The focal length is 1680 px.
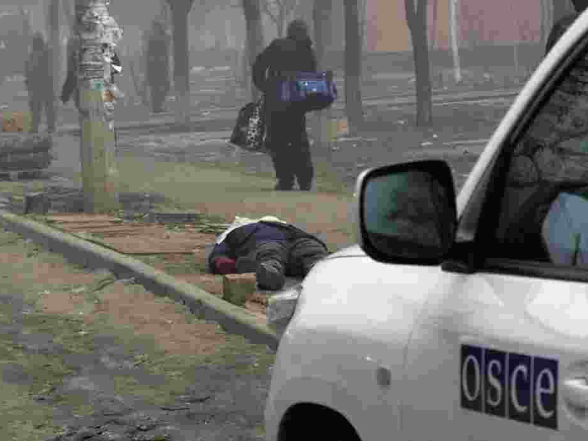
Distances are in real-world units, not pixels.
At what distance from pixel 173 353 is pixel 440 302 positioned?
20.9 feet

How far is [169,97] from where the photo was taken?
2428 inches

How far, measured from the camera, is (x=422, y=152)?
2662cm

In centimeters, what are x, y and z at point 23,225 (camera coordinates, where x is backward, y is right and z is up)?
(-1575, -253, -5)

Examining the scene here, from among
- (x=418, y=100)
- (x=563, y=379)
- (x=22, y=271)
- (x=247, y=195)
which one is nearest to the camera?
(x=563, y=379)

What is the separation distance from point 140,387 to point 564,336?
594 centimetres

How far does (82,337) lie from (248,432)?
2.84m

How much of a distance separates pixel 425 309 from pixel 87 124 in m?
13.8

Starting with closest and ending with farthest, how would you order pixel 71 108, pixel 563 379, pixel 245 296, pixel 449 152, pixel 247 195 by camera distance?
pixel 563 379, pixel 245 296, pixel 247 195, pixel 449 152, pixel 71 108

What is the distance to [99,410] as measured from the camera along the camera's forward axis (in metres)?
7.90

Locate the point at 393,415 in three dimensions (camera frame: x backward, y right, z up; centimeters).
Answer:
(-331, 20, -38)

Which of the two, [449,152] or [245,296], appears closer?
[245,296]

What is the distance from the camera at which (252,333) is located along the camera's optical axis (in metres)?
9.62

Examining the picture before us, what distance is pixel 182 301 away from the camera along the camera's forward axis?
11.0 meters

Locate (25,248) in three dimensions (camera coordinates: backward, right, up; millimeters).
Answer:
(-14925, -2378, -247)

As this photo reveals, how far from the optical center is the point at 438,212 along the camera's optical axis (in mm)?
3068

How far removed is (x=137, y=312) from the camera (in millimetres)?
10908

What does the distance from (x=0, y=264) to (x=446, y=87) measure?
40338 mm

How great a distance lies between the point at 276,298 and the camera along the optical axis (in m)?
4.54

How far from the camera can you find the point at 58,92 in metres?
50.6

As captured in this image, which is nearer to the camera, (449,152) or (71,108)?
(449,152)

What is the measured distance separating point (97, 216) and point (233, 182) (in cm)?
509

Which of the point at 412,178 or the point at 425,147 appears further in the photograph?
the point at 425,147
